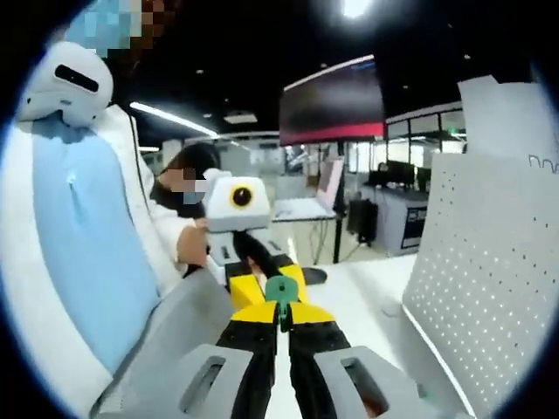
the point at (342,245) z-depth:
248.7cm
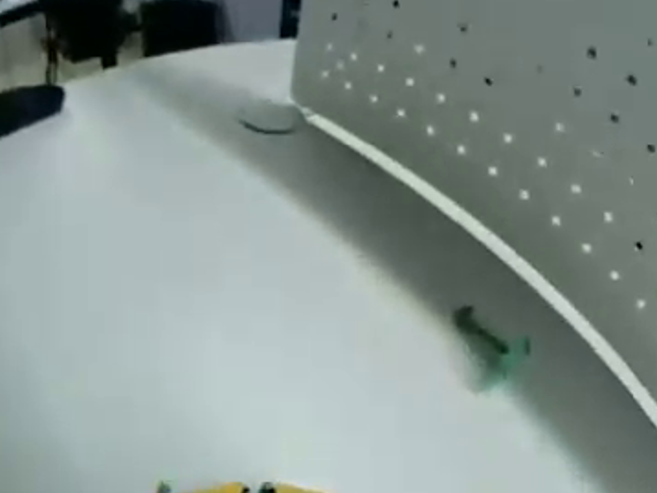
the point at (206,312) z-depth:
17.4cm
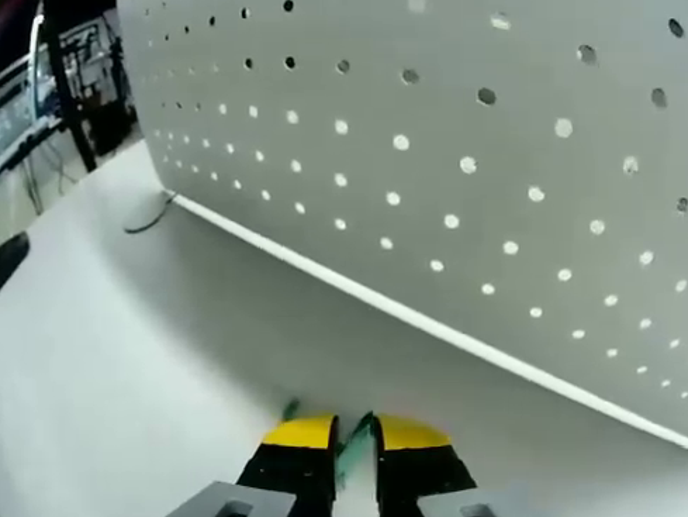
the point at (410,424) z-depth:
9.3cm
